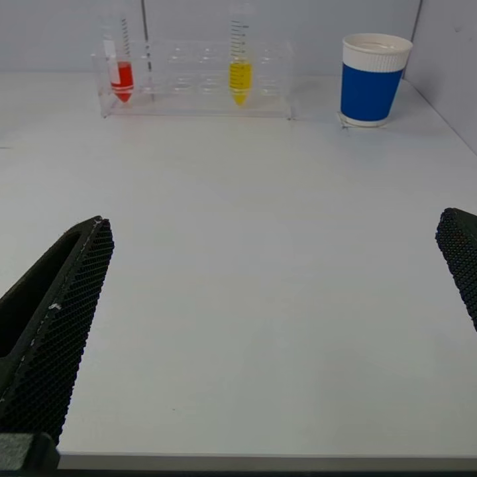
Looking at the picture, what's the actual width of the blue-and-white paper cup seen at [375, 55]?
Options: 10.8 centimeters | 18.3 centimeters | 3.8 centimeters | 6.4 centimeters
6.4 centimeters

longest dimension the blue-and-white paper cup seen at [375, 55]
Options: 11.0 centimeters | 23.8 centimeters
11.0 centimeters

